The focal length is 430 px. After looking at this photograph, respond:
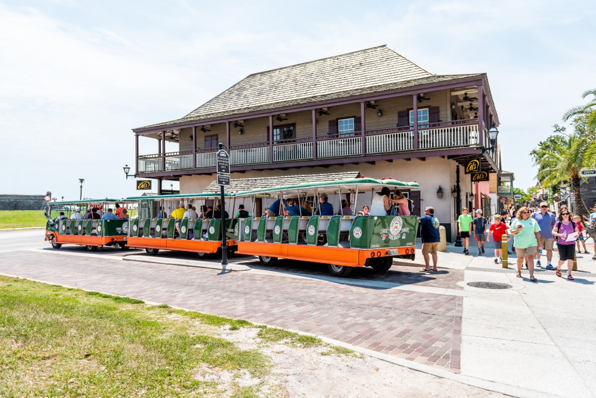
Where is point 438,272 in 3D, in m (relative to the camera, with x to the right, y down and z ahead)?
(3.86, 2.02, 11.76)

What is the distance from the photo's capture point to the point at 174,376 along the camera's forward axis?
163 inches

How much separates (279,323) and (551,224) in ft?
31.2

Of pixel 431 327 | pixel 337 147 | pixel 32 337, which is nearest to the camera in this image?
pixel 32 337

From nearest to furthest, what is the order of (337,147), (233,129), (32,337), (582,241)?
1. (32,337)
2. (582,241)
3. (337,147)
4. (233,129)

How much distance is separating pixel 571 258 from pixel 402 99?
41.2ft

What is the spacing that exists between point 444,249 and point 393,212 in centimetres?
616

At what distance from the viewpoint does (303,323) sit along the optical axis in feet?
21.4

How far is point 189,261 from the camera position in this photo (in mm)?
14773

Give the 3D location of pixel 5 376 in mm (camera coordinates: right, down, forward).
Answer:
(-2612, 1584, 3811)

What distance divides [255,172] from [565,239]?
1690 cm

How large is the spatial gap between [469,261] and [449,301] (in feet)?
21.1

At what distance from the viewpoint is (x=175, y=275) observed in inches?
463

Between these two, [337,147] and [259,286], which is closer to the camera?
[259,286]

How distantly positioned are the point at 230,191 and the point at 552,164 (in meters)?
32.8

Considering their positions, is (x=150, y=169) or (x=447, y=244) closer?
(x=447, y=244)

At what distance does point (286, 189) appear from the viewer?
12.5m

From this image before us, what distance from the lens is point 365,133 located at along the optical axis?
20.2 m

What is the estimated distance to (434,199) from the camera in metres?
19.4

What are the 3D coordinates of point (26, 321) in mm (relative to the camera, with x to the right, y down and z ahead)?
(-3539, 1593, 5570)

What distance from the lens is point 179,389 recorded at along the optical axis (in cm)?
388

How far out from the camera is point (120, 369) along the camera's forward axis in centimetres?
420

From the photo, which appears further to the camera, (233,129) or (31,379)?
(233,129)
